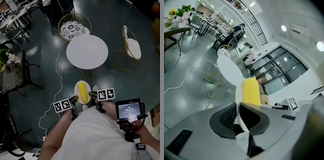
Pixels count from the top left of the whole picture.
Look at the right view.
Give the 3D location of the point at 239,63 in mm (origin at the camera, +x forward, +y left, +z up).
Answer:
(3794, 357, 1367)

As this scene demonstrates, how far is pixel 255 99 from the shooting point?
133mm

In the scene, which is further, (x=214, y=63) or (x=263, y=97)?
(x=263, y=97)

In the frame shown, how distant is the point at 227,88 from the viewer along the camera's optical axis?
125.5 cm

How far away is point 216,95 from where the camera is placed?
85.5 centimetres

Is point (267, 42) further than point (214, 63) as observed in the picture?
Yes

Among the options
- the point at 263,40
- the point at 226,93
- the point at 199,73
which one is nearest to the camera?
the point at 199,73

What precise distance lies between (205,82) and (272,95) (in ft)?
11.758

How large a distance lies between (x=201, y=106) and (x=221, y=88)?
58.6 cm

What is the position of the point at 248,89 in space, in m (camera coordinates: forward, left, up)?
(0.139, -0.013, -0.029)

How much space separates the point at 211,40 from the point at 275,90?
5210mm

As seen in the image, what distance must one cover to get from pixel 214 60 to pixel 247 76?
2.809 m

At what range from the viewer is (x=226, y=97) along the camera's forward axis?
107.5 cm

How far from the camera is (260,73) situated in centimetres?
425.4

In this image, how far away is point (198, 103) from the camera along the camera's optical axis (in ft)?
1.606

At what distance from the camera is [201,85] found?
26.40 inches

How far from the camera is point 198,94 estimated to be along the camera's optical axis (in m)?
0.556
